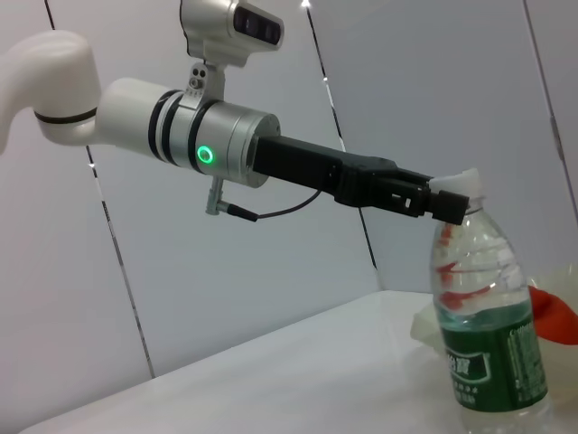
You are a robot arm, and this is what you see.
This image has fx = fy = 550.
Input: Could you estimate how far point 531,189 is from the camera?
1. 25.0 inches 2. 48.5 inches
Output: 1
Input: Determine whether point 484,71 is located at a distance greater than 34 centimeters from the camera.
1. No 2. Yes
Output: 2
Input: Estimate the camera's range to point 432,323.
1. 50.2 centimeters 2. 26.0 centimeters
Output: 1
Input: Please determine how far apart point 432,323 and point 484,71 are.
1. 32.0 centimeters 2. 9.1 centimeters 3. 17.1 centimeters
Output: 1
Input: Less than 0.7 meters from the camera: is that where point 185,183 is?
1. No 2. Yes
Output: 1
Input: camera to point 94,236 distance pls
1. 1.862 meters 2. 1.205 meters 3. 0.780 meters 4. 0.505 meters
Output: 3
